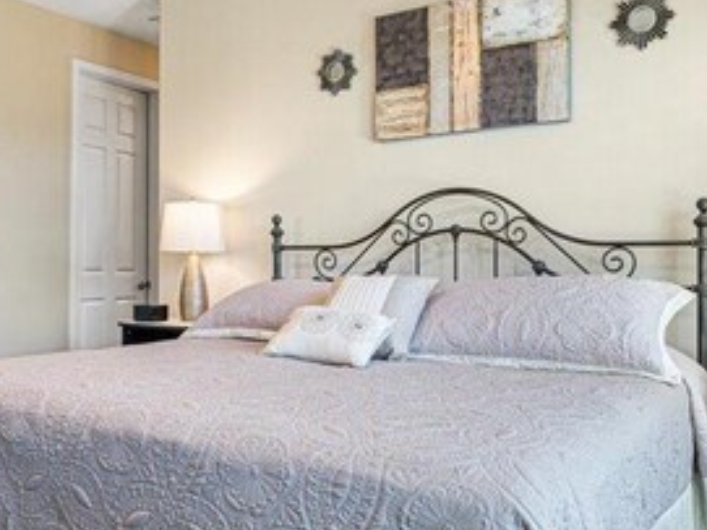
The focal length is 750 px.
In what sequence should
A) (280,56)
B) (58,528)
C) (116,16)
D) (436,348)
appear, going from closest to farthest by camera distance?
1. (58,528)
2. (436,348)
3. (280,56)
4. (116,16)

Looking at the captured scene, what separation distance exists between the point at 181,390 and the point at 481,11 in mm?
2249

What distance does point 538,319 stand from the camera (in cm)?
248

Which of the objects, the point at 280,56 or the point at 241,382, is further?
the point at 280,56

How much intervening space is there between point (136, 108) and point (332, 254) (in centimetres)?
244

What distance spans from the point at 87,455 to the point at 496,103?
2.35 m

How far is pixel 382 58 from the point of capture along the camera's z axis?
3557 mm

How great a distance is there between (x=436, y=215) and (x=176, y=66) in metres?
1.85

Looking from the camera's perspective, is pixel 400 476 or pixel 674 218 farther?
pixel 674 218

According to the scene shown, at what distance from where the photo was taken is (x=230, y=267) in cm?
405

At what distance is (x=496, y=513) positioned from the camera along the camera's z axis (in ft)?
3.67

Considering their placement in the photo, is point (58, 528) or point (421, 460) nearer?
point (421, 460)

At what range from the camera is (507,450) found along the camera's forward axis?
1339 millimetres

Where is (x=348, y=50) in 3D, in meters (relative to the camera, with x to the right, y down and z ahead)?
(-0.05, -1.03, 3.68)

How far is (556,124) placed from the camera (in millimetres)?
3190

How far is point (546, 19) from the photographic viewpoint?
3188 millimetres

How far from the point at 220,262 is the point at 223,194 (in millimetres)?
374

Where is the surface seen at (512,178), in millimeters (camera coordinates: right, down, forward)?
(646, -358, 3282)

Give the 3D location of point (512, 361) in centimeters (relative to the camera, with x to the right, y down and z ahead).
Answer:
(48, 31, 243)

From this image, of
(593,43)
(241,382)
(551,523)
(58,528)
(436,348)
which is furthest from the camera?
(593,43)

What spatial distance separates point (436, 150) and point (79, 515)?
2.37 m

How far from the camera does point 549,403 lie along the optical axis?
1.81 metres

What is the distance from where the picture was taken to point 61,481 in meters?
1.58
